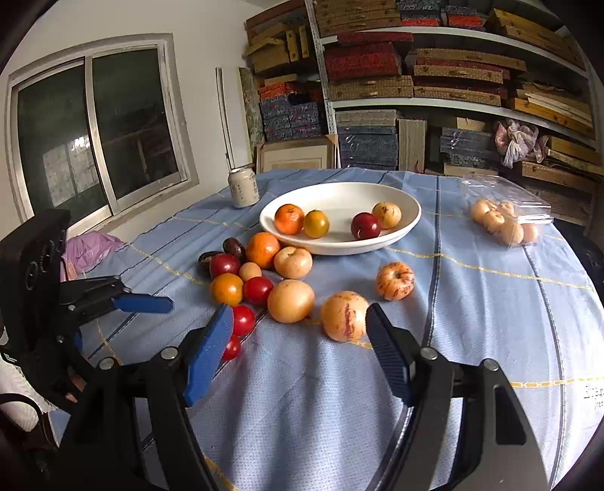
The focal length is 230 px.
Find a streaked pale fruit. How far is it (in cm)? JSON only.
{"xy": [344, 316], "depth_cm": 17.9}
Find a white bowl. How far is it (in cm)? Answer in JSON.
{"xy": [400, 230], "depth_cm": 26.3}
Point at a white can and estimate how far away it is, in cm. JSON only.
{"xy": [244, 187], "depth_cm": 50.5}
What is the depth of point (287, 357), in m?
0.18
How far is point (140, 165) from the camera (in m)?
1.15
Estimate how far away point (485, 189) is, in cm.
32.7
